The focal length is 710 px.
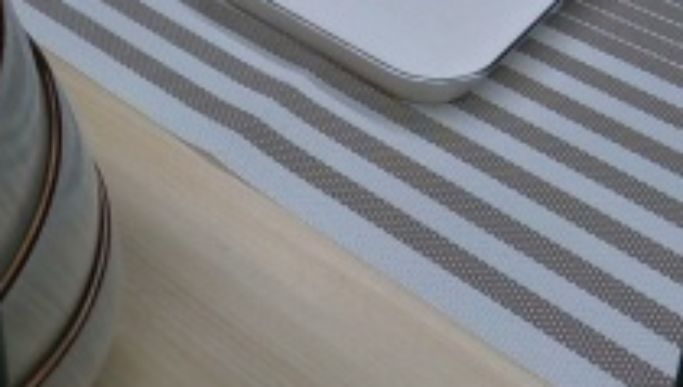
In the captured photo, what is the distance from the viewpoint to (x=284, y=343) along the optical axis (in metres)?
0.225

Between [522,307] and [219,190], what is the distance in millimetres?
114

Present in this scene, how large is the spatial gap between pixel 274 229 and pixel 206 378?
0.061 metres

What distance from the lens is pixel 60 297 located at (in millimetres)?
148

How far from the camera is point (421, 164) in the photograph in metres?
0.274

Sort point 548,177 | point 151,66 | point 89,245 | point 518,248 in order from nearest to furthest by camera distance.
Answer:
point 89,245
point 518,248
point 548,177
point 151,66

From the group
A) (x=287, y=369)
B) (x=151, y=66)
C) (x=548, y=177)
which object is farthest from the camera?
(x=151, y=66)

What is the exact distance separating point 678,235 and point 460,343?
9.2 centimetres

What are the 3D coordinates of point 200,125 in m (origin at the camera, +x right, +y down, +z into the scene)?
(-0.057, -0.027, 0.280)

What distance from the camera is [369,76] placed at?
0.292 m

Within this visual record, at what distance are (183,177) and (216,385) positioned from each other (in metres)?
0.085

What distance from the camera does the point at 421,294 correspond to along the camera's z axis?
0.783ft

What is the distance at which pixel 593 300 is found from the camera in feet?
0.793

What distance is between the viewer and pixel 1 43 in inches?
4.78

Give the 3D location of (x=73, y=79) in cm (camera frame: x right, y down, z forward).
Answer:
(-11.3, -4.8, 29.2)

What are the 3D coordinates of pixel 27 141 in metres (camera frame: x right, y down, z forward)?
(-0.059, -0.010, 0.130)

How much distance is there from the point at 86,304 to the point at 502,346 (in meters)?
0.133

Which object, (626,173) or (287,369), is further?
(626,173)

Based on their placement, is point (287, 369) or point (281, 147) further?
point (281, 147)

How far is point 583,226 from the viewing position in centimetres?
26.0

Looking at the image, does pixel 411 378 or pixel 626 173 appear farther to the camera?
pixel 626 173

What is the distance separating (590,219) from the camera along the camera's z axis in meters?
0.262

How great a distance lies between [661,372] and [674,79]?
0.138 m
